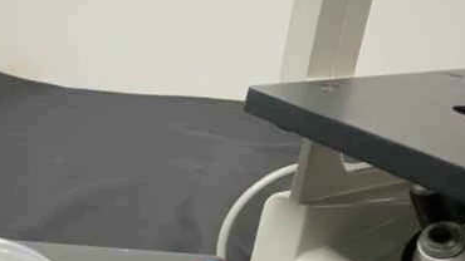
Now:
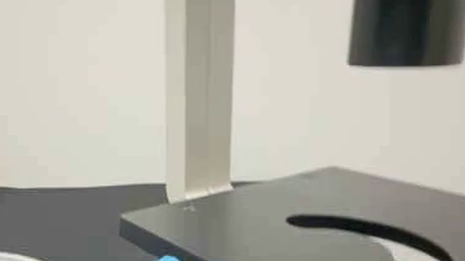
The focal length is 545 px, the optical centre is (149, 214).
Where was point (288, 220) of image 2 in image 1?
[455, 108]
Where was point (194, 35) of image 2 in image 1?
out of view
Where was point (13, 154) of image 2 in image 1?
[62, 49]
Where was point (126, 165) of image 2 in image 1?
[181, 73]
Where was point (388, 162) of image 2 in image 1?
out of view
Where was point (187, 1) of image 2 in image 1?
out of view
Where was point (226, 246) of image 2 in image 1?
[392, 126]
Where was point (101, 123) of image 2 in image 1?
[160, 23]
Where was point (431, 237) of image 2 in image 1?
out of view
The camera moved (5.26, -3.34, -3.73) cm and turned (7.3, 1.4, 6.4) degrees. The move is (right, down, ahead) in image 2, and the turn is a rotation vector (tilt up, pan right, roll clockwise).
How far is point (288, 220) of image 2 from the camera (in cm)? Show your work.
Same point in image 1: (455, 108)
Lens distortion: too large to triangulate
Estimated depth ≈ 30.5 cm
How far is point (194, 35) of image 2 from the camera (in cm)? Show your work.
Same point in image 1: out of view, so can't triangulate
Estimated depth ≈ 33.7 cm
